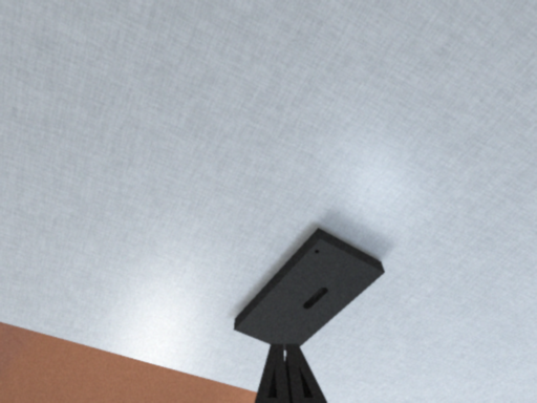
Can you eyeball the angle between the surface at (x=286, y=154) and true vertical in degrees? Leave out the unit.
90

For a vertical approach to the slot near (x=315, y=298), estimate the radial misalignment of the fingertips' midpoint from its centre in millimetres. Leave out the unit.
196

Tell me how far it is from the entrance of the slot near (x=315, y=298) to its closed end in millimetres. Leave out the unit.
7

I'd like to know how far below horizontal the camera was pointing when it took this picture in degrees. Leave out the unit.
56

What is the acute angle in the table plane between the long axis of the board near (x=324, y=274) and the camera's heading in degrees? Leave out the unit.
33

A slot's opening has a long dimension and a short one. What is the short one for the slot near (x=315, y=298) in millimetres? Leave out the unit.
9

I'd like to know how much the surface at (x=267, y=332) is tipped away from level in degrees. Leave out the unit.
0

